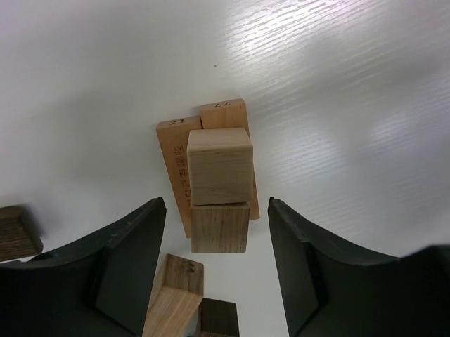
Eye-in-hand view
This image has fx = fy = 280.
Query: Give the horizontal offset in the image from the fingertips to the tan block at (219,225). (in centimeters)
Result: The left-right offset of the tan block at (219,225) with respect to the end effector is 0.3 cm to the right.
Query: How distant is the dark brown block at (21,241) from the gripper fingertips? (in centimeters)
Result: The distance separating the dark brown block at (21,241) from the fingertips is 12.3 cm.
